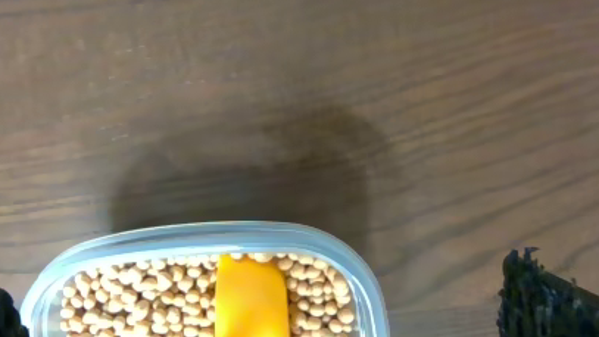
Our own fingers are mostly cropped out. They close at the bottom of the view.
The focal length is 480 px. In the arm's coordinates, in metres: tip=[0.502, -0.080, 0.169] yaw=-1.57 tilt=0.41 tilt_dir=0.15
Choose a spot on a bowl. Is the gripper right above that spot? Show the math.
Bowl: pixel (227, 237)
Where the gripper would land: (262, 223)
Gap right in the picture ≈ -0.015 m
Gap up in the picture ≈ -0.006 m
Picture right, in the arm's axes = (cos(yaw), sin(yaw)) = (cos(-1.57), sin(-1.57)) = (0.001, -1.000)
Picture up, in the arm's axes = (-sin(yaw), cos(yaw)) = (1.000, 0.001)
Move = gap right × picture right + gap up × picture up = -0.015 × (0.001, -1.000) + (-0.006) × (1.000, 0.001) = (-0.006, 0.015) m
Goal = tip + move = (0.502, -0.080) + (-0.006, 0.015) = (0.496, -0.065) m
Distance to move = √((-0.006)² + 0.015²) = 0.016 m
Lined up (within 0.02 m)? 0.016 < 0.02, so yes
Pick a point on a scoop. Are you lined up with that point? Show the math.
Scoop: pixel (253, 333)
Where the gripper would land: (262, 223)
Gap right in the picture ≈ -0.003 m
Gap up in the picture ≈ -0.047 m
Picture right, in the arm's axes = (cos(yaw), sin(yaw)) = (cos(-1.57), sin(-1.57)) = (0.001, -1.000)
Picture up, in the arm's axes = (-sin(yaw), cos(yaw)) = (1.000, 0.001)
Move = gap right × picture right + gap up × picture up = -0.003 × (0.001, -1.000) + (-0.047) × (1.000, 0.001) = (-0.047, 0.003) m
Goal = tip + move = (0.502, -0.080) + (-0.047, 0.003) = (0.455, -0.077) m
Distance to move = √((-0.047)² + 0.003²) = 0.047 m
Lined up (within 0.02 m)? 0.047 ≥ 0.02, so no
